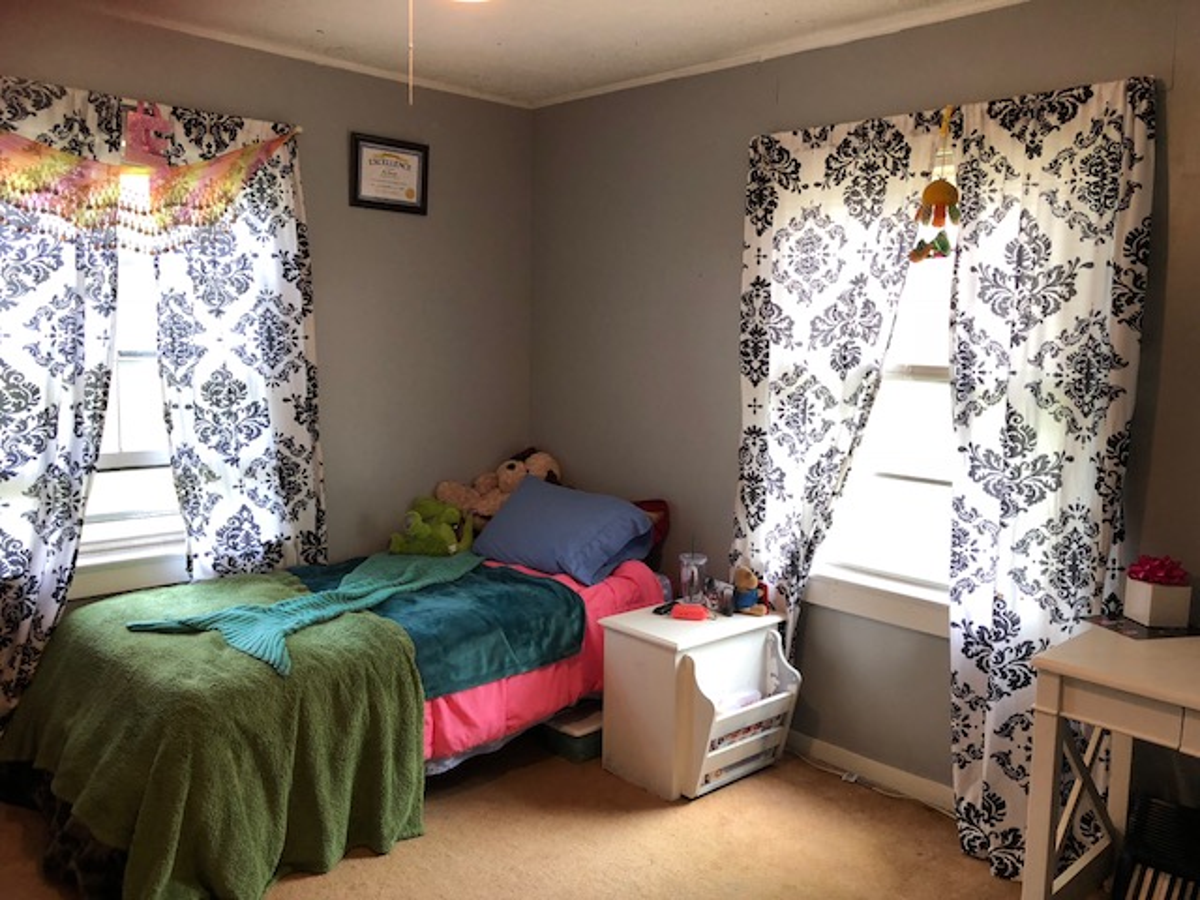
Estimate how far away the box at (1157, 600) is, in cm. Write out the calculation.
Edge pixels: (1123, 600), (1190, 608)
Real size ≈ 17.3 cm
Size in the image = sqrt((1190 - 1123)^2 + (608 - 600)^2) = 67 px
Focal length ≈ 970 px
Distance = focal length * real size / size in the image = 970 * 17.3 / 67 = 250.5 cm
